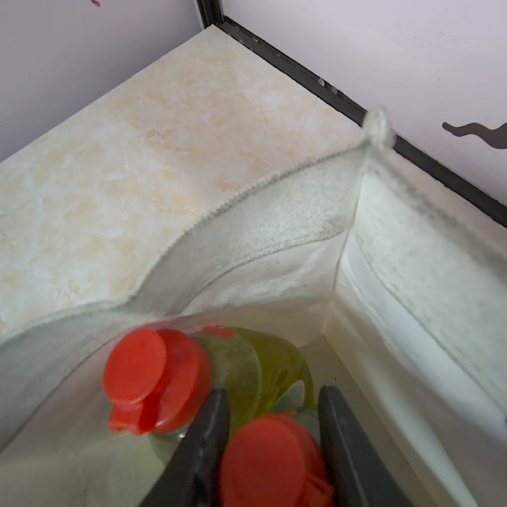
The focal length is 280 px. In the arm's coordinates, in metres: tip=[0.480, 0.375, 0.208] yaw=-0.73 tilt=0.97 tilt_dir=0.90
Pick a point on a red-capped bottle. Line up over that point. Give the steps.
Red-capped bottle: at (271, 461)
Going straight down, the gripper lands at: (276, 405)
Error right in the picture ≈ 0.001 m
Error up in the picture ≈ -0.011 m
Picture right, in the arm's axes = (cos(yaw), sin(yaw)) = (cos(-0.73), sin(-0.73)) = (0.745, -0.667)
Picture up, in the arm's axes = (-sin(yaw), cos(yaw)) = (0.667, 0.745)
Move = error right × picture right + error up × picture up = 0.001 × (0.745, -0.667) + (-0.011) × (0.667, 0.745) = (-0.007, -0.009) m
New position = tip + move = (0.480, 0.375) + (-0.007, -0.009) = (0.473, 0.366) m
Distance to move = √((-0.007)² + (-0.009)²) = 0.011 m
Lined up before moving (within 0.02 m)? 0.011 < 0.02, so yes
